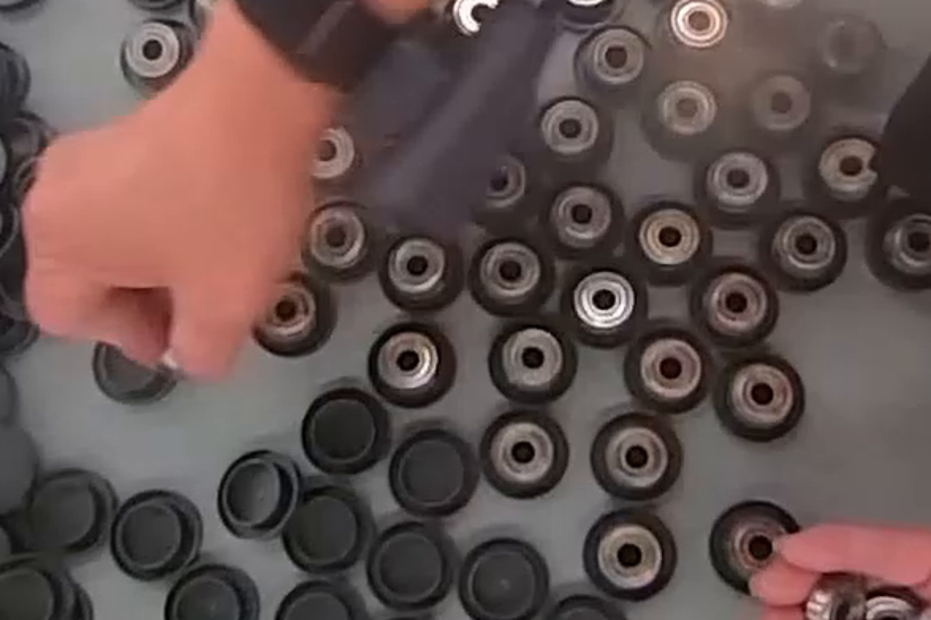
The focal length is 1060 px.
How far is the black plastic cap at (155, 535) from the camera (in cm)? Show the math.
Edges: (110, 535), (202, 535)
Actual span ≈ 3.4 cm
Apparent span = 202 − 110 = 92 px
Depth = focal length × actual span ÷ apparent span = 1060 × 3.4 ÷ 92 = 39.2 cm
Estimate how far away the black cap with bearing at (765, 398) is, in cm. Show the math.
Edges: (713, 398), (805, 398)
Actual span ≈ 3.3 cm
Apparent span = 805 − 713 = 92 px
Depth = focal length × actual span ÷ apparent span = 1060 × 3.3 ÷ 92 = 38.0 cm
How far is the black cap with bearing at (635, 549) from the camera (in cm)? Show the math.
Edges: (582, 555), (677, 555)
Actual span ≈ 3.3 cm
Apparent span = 677 − 582 = 95 px
Depth = focal length × actual span ÷ apparent span = 1060 × 3.3 ÷ 95 = 36.8 cm
